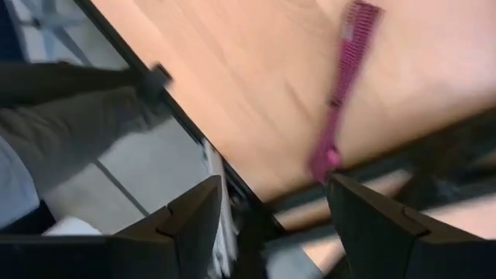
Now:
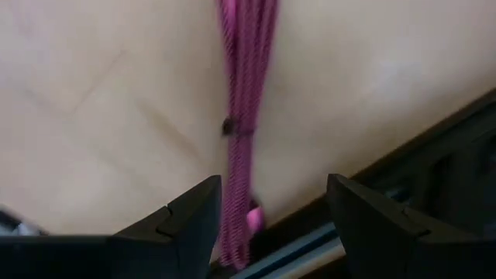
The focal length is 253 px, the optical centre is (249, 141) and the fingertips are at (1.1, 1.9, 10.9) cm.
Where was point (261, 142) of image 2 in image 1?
[348, 113]
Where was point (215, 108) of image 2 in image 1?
[325, 89]
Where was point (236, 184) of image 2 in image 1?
[327, 135]
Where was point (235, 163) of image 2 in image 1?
[331, 123]
